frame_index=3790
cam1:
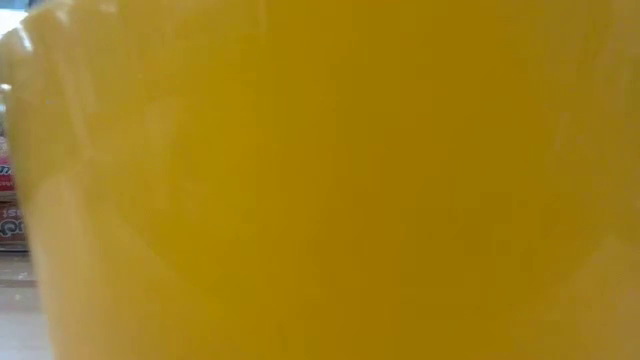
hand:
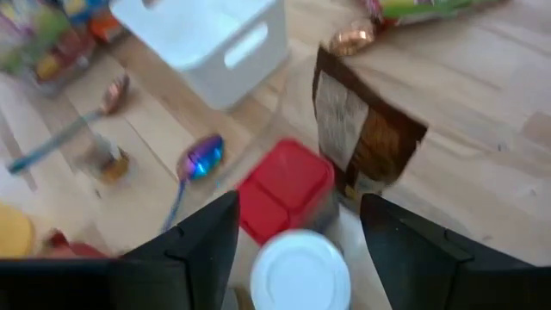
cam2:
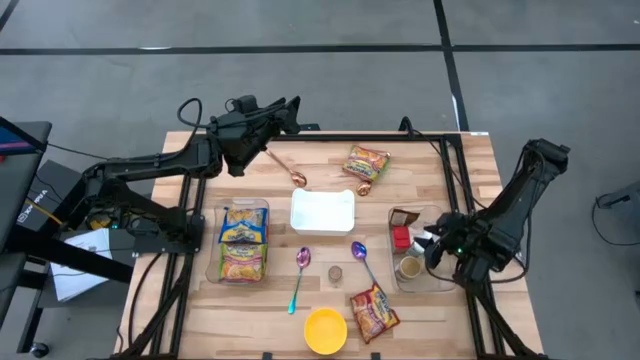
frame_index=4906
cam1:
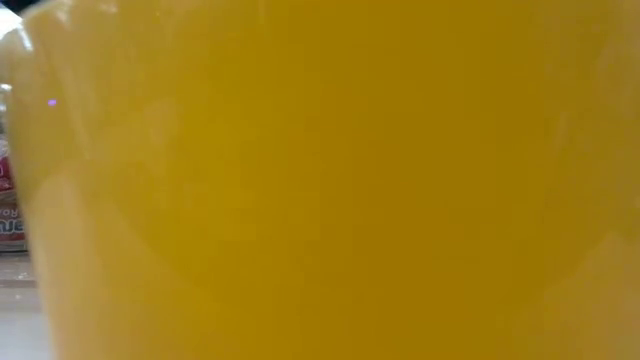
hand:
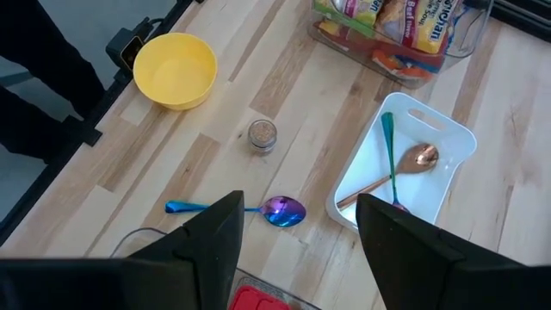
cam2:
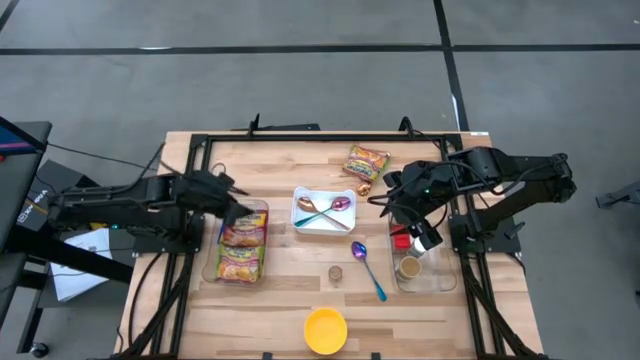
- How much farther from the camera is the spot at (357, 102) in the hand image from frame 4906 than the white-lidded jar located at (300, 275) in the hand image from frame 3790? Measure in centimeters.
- 34.5 centimetres
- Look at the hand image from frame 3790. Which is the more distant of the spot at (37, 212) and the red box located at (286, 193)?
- the spot at (37, 212)
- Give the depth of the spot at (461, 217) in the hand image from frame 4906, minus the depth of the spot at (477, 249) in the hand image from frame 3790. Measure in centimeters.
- 36.8 centimetres
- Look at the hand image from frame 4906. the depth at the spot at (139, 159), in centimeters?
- approx. 41.0 centimetres
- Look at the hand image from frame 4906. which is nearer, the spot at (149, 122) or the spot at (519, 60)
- the spot at (149, 122)
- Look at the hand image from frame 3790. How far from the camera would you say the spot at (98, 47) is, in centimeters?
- approx. 42.7 centimetres
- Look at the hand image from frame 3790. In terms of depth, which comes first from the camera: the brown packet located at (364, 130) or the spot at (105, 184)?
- the brown packet located at (364, 130)
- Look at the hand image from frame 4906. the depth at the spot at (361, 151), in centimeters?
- approx. 43.8 centimetres
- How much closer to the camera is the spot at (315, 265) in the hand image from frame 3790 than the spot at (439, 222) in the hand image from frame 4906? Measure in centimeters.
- 30.2 centimetres
